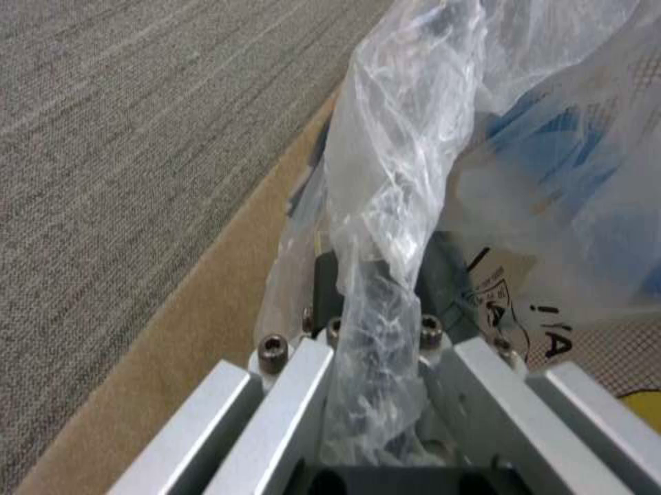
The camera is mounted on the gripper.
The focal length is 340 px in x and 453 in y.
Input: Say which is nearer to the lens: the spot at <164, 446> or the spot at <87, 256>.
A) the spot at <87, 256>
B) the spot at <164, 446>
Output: B
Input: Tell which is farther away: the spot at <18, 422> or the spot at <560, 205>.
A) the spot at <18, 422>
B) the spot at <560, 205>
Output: A
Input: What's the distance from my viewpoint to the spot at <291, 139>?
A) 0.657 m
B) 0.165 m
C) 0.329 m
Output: A
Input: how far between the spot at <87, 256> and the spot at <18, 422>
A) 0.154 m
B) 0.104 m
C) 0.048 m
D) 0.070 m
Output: A
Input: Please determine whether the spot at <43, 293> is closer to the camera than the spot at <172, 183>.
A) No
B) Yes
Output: B
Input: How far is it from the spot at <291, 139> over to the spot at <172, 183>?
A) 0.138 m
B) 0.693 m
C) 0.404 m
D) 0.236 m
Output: D
